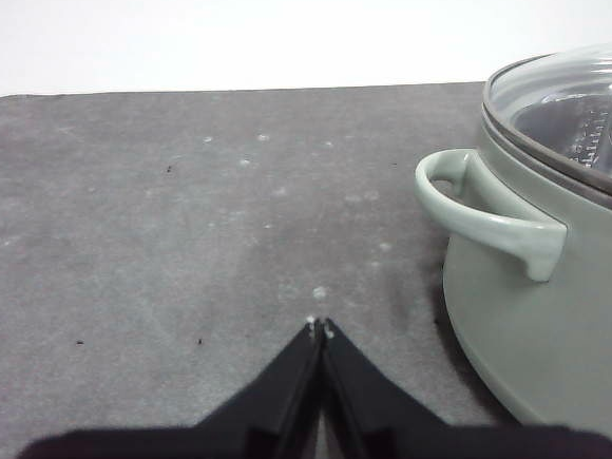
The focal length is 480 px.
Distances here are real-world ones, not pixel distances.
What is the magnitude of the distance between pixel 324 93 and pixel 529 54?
1.026 ft

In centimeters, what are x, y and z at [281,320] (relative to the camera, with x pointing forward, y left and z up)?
(30.6, 1.6, -5.8)

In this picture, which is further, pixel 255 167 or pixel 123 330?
pixel 255 167

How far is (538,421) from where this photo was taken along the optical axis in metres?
0.20

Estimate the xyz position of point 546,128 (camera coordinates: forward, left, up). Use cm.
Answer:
(27.1, -13.6, 5.8)

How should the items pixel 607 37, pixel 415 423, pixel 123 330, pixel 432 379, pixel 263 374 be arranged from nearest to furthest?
pixel 415 423 → pixel 263 374 → pixel 432 379 → pixel 123 330 → pixel 607 37

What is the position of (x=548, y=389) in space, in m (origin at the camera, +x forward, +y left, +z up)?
(0.187, -0.096, -0.064)

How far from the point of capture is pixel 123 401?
0.849 ft

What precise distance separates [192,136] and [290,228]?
0.24 meters

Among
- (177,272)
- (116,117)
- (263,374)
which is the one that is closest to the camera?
(263,374)

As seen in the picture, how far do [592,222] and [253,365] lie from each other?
19.0 cm

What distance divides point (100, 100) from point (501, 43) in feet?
1.94

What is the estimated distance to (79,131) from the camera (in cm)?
60.5

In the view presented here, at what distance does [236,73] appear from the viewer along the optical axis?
72.8 cm

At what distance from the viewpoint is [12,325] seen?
313 millimetres

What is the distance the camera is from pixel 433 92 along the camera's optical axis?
0.70 meters

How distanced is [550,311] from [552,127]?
139mm

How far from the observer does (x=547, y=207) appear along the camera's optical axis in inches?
6.82

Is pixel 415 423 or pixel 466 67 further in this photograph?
pixel 466 67

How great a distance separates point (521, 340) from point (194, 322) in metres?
0.20

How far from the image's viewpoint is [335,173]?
0.48 m

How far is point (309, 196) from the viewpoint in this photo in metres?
0.44

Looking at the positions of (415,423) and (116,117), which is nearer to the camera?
(415,423)
